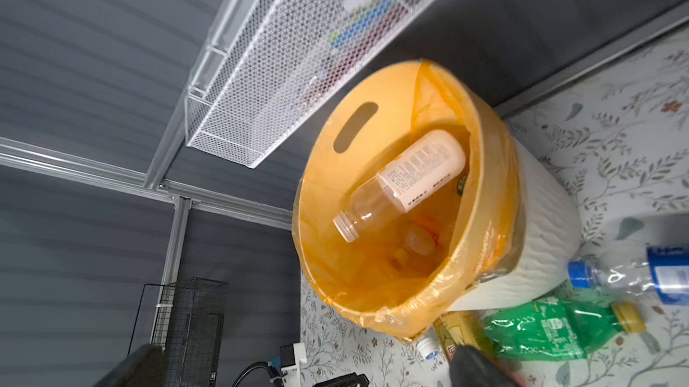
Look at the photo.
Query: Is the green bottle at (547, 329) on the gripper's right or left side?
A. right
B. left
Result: A.
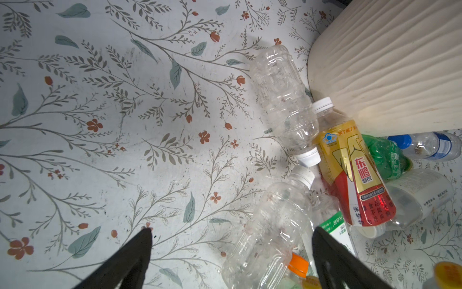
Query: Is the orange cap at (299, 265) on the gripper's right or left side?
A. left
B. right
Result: B.
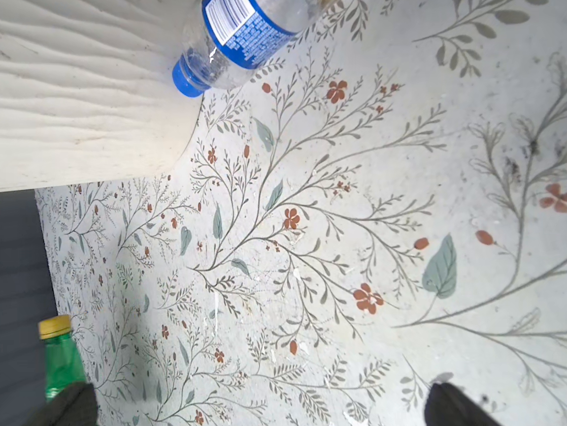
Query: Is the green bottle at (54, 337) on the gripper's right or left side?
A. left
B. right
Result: A.
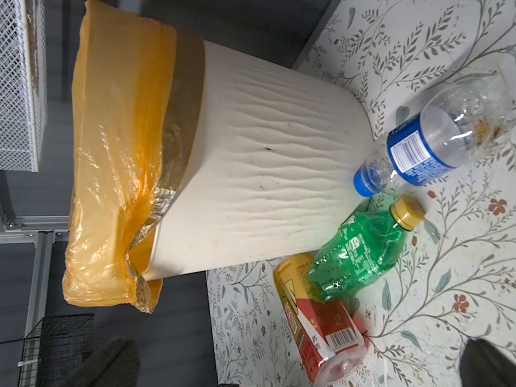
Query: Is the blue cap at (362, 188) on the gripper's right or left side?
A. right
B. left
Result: A.
